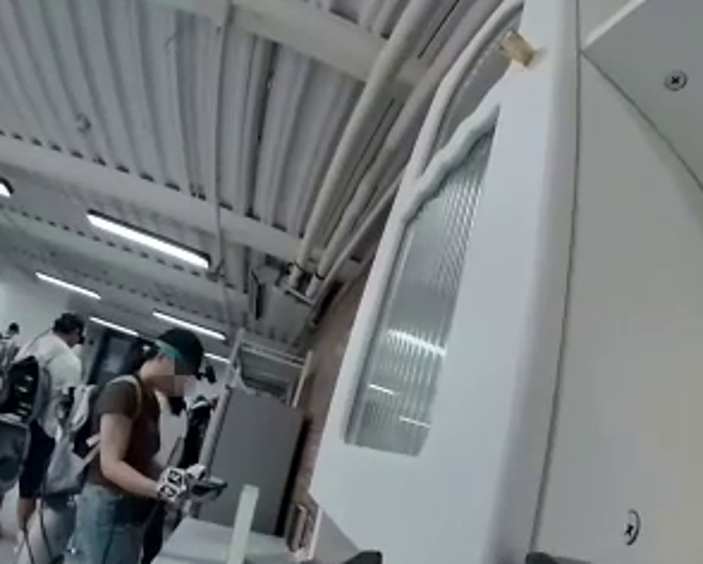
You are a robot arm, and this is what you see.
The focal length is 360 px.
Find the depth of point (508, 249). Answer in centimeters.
about 14.0 cm
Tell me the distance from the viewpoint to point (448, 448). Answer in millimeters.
about 119 mm
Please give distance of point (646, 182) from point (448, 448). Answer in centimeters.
about 18.8 cm
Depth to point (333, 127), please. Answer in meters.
about 2.109 m
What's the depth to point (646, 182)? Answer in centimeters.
about 16.8 cm
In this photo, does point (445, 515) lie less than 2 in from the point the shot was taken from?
no
